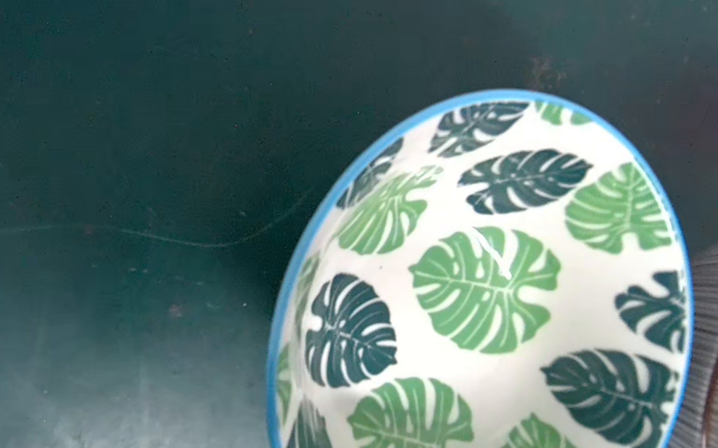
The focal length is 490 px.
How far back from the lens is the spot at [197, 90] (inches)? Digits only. 5.6
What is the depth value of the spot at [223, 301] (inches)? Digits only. 5.9
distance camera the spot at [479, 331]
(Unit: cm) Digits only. 17.2
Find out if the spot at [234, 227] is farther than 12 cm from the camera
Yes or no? yes
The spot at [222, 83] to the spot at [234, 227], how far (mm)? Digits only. 41
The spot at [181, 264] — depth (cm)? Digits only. 14.4
